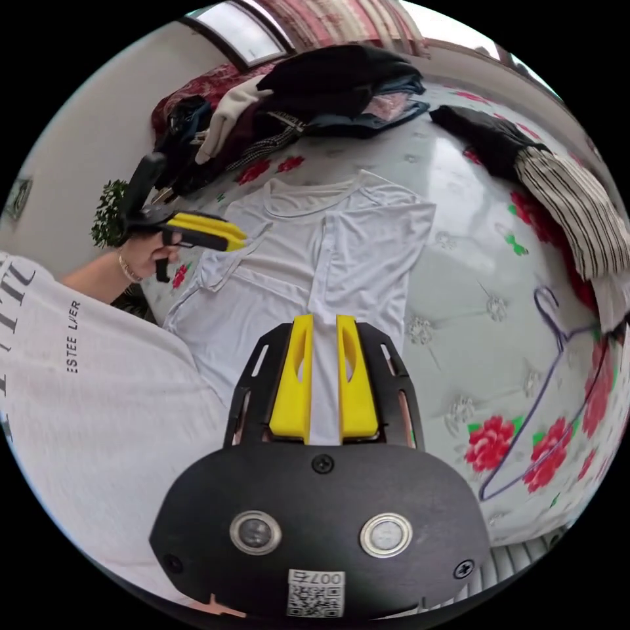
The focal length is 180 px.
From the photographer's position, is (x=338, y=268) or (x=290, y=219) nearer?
(x=338, y=268)

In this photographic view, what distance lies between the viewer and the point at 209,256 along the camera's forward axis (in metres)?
0.36

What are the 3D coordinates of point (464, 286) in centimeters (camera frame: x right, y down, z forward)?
(18.3, -4.4, 17.9)

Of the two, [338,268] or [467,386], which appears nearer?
[467,386]

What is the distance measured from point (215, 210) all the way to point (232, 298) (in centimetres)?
34.9

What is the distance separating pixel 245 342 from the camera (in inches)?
10.68

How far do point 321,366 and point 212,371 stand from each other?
0.20 meters

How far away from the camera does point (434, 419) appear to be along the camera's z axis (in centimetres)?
16.4

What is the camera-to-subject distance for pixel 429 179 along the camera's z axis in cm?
22.2

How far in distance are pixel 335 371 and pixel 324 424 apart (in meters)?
0.07

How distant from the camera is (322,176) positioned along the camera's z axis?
1.008ft

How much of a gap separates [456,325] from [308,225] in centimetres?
26.0

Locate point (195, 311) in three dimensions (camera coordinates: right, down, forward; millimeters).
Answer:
(-255, -23, 341)

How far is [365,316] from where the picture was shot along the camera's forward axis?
0.21 meters

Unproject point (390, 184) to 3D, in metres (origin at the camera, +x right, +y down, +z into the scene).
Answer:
(0.126, -0.231, 0.242)

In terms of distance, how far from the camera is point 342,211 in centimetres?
26.1

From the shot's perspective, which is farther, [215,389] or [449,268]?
[215,389]

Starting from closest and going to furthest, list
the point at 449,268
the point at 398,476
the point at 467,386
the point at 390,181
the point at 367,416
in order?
the point at 398,476
the point at 367,416
the point at 467,386
the point at 449,268
the point at 390,181

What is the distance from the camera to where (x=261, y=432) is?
5.7 centimetres

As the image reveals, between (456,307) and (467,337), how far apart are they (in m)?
0.04

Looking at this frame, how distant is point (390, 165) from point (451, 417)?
0.41m

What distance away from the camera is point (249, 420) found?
0.199ft

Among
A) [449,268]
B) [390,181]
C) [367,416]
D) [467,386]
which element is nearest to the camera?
[367,416]
